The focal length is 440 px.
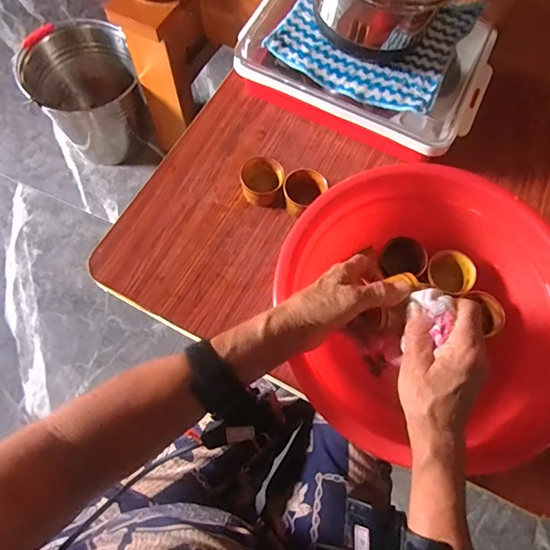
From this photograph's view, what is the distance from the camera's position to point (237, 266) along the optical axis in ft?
1.75

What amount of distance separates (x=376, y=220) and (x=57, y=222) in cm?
83.4

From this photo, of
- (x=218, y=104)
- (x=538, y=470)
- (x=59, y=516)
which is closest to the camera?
(x=59, y=516)

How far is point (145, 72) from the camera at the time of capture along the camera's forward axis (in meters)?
0.94

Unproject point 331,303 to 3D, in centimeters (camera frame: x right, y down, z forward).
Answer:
(4.7, 2.3, 36.6)

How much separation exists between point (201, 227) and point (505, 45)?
19.31 inches

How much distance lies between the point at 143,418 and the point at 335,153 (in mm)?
427

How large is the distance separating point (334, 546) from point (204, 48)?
1.02 metres

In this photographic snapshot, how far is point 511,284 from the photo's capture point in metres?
0.50

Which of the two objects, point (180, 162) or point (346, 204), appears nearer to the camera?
point (346, 204)

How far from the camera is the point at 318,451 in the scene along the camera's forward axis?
0.48 meters

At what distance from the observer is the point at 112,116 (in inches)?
38.73

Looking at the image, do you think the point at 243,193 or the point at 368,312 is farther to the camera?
the point at 243,193

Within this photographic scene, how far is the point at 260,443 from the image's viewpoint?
1.574 ft

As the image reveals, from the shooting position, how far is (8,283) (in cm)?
100.1

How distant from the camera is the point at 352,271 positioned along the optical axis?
1.347 feet

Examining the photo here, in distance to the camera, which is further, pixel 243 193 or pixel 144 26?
pixel 144 26

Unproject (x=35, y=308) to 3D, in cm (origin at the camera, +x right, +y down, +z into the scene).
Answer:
(-52.7, 7.3, 98.6)

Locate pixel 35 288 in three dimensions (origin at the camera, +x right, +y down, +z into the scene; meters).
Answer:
(-0.534, 0.030, 0.999)

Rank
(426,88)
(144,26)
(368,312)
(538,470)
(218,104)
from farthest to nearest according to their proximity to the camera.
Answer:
(144,26) → (218,104) → (426,88) → (538,470) → (368,312)

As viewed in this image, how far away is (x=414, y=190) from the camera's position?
1.632 feet

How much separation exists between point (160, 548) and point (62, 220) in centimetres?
87.4

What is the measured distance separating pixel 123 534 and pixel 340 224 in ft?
1.20
